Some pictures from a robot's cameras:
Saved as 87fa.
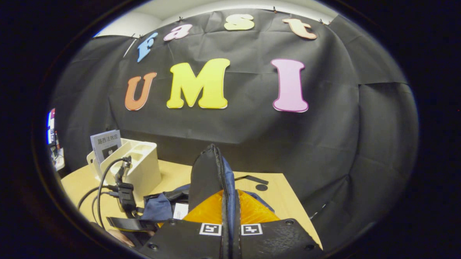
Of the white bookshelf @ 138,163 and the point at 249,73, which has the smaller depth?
The white bookshelf @ 138,163.
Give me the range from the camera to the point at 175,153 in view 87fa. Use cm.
66.2 centimeters.
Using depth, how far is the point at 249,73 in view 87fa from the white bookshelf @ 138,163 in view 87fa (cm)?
61.4 centimeters.
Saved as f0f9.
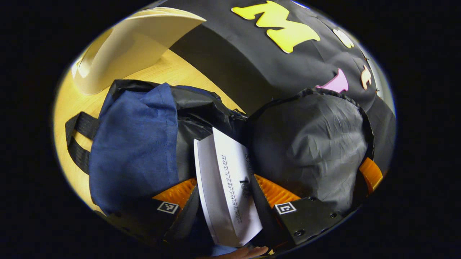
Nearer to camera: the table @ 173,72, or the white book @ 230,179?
The white book.
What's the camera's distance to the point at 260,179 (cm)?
12.4 centimeters.
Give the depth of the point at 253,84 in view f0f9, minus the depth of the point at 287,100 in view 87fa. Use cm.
-9.2 centimeters.
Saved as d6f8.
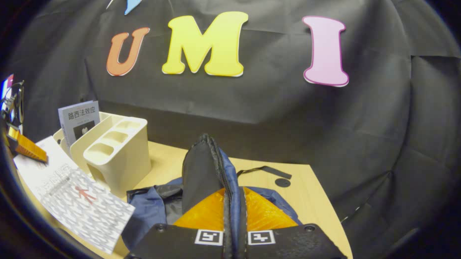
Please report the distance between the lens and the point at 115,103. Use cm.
70.3 centimeters.
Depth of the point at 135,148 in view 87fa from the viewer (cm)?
41.6 centimeters.
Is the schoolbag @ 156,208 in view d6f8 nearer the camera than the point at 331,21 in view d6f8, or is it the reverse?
The schoolbag @ 156,208 in view d6f8.
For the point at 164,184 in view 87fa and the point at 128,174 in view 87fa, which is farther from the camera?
The point at 164,184 in view 87fa.
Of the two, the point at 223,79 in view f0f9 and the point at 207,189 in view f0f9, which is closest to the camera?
The point at 207,189 in view f0f9.
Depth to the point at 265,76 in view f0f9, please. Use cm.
36.5 centimeters.
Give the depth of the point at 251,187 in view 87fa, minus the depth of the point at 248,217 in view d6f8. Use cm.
40.3 centimeters.
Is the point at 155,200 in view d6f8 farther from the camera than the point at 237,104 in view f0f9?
No.
